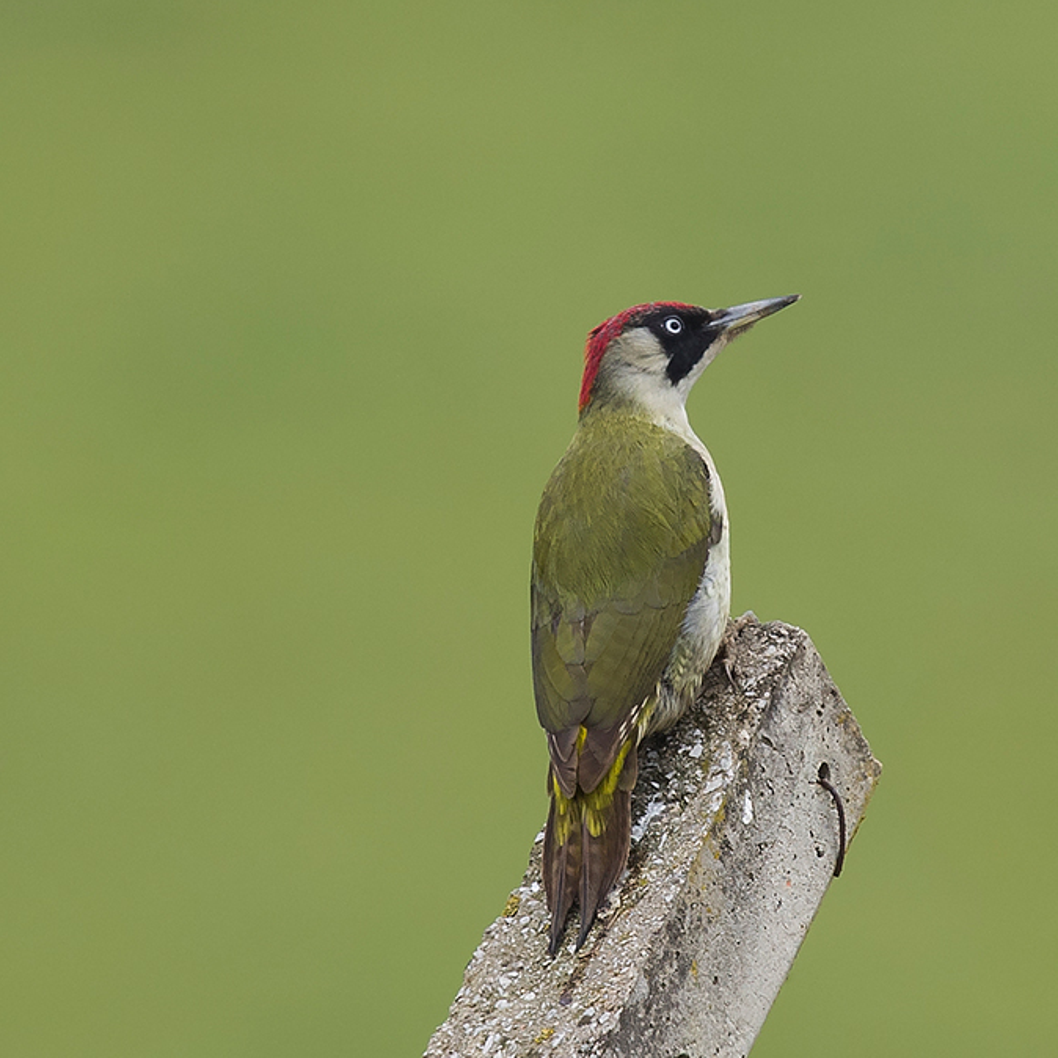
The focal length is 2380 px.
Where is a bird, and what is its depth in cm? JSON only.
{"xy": [622, 587], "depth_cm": 103.5}
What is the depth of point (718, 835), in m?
0.907
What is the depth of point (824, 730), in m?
0.987
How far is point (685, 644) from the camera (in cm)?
101.5
